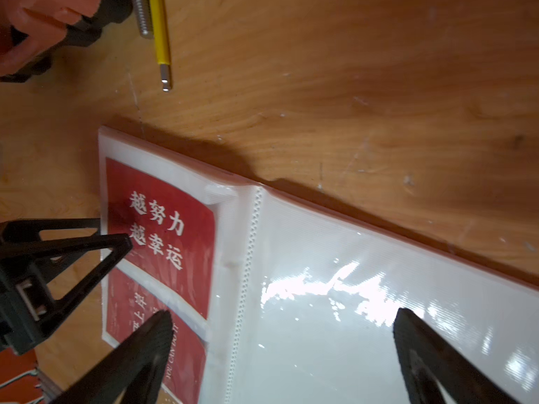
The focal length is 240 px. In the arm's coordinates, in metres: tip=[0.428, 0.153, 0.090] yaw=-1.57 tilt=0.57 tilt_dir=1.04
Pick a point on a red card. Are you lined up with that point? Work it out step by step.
Red card: pixel (168, 222)
Going straight down, the gripper lands at: (338, 254)
Error right in the picture ≈ -0.144 m
Error up in the picture ≈ 0.003 m
Picture right, in the arm's axes = (cos(yaw), sin(yaw)) = (cos(-1.57), sin(-1.57)) = (0.001, -1.000)
Picture up, in the arm's axes = (-sin(yaw), cos(yaw)) = (1.000, 0.001)
Move = error right × picture right + error up × picture up = -0.144 × (0.001, -1.000) + 0.003 × (1.000, 0.001) = (0.003, 0.144) m
Goal = tip + move = (0.428, 0.153) + (0.003, 0.144) = (0.431, 0.297) m
Length of the move = √(0.003² + 0.144²) = 0.144 m
Lined up (within 0.02 m)? 0.144 ≥ 0.02, so no
